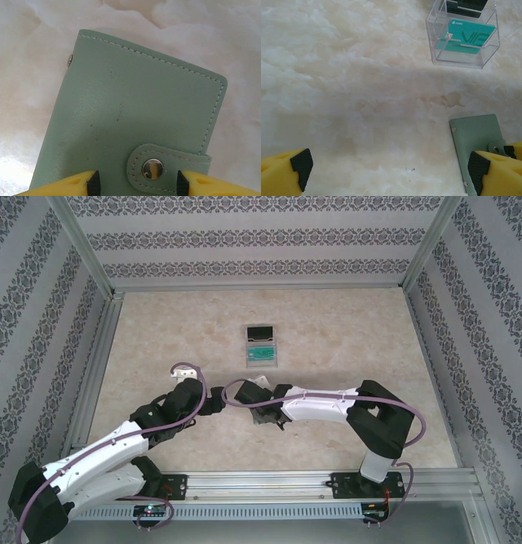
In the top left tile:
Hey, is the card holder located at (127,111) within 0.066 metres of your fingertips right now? yes
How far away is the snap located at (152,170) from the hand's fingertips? 0.008 metres
